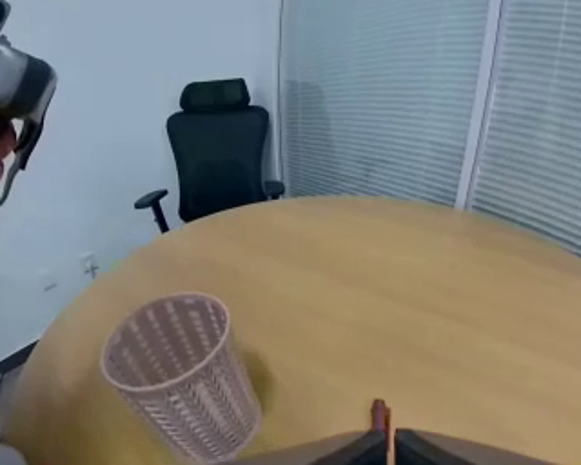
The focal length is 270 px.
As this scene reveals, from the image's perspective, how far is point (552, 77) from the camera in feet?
1.399

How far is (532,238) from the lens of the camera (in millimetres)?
474

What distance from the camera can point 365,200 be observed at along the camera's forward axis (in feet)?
2.393

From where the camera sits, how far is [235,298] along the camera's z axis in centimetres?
36.1

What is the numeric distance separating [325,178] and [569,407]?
1.199 m

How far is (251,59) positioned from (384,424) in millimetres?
1757

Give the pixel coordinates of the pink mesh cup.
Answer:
[180,375]

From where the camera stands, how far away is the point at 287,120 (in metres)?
1.423

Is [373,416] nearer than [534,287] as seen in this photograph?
Yes

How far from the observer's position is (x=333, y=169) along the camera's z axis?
120.2 centimetres

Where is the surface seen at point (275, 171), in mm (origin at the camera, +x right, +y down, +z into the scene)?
(-90, -334, 1591)

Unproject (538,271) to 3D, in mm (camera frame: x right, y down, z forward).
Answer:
(423, 51, 347)

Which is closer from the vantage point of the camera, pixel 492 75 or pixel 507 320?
pixel 507 320

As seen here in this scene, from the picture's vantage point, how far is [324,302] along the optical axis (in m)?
0.332

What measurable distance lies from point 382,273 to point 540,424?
0.281m

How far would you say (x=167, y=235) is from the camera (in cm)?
58.8

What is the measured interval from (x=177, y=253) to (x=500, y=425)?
0.530m

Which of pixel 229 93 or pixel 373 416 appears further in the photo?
pixel 229 93
